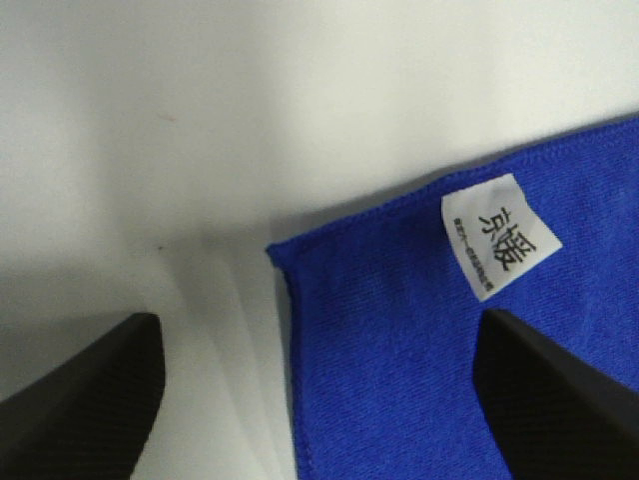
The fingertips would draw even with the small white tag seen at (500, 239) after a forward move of 3 centimetres.
